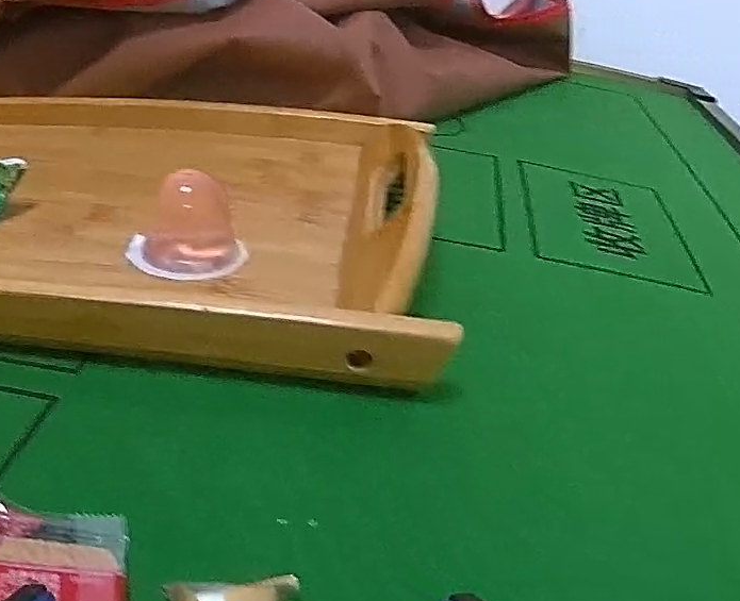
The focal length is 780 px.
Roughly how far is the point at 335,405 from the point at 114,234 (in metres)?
0.14

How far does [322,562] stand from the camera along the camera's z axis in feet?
0.67

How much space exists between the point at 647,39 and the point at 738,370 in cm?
66.5

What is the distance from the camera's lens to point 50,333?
10.41 inches

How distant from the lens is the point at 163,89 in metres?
0.48

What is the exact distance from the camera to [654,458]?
0.858ft

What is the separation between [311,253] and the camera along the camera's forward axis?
341 mm

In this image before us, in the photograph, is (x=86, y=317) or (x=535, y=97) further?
(x=535, y=97)

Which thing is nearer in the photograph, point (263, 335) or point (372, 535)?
point (372, 535)

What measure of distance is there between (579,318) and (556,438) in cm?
9.2

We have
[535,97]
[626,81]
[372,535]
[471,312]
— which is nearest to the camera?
[372,535]

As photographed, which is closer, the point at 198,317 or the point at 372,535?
the point at 372,535

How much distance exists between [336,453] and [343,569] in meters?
0.05

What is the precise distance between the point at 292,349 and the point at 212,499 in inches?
2.47

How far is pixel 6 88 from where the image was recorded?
0.48m

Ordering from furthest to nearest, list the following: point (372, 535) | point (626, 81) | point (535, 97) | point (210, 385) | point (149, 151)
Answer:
1. point (626, 81)
2. point (535, 97)
3. point (149, 151)
4. point (210, 385)
5. point (372, 535)

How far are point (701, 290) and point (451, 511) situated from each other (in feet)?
0.76

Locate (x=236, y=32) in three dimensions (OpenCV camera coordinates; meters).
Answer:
(-0.076, -0.165, 0.462)

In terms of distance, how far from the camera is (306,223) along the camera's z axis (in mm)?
368

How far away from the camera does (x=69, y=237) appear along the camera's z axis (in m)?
0.33

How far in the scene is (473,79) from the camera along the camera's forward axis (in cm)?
62.8

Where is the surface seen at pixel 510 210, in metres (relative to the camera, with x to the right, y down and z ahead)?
(0.080, -0.052, 0.447)

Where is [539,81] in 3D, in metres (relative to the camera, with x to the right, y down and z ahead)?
(0.168, -0.215, 0.744)
